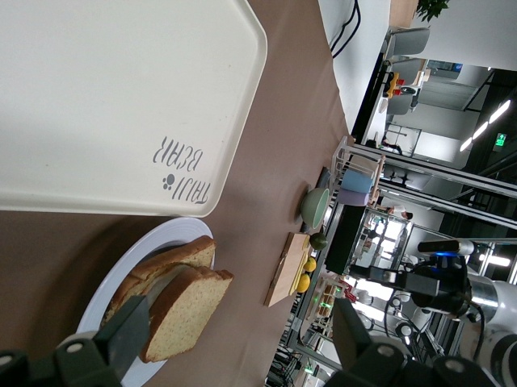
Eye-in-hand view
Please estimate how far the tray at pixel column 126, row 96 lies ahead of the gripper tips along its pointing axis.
11.5 cm.
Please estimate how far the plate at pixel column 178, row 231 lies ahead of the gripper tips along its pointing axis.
19.0 cm.
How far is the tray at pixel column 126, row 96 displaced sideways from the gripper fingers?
Left by 10.5 cm.
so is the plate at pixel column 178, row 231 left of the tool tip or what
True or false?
True.
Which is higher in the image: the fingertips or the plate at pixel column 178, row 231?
The plate at pixel column 178, row 231.
